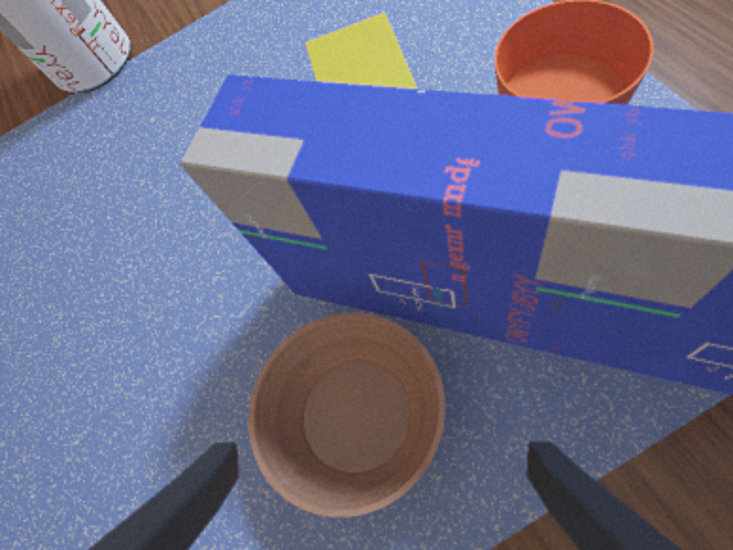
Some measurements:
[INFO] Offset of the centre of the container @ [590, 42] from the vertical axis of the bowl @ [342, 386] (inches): 8.1 inches
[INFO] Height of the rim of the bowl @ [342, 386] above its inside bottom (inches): 0.8 inches
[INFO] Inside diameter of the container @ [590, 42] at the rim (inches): 2.8 inches
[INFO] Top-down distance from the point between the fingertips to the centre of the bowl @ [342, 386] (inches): 1.5 inches
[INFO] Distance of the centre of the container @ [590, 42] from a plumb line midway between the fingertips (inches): 8.5 inches
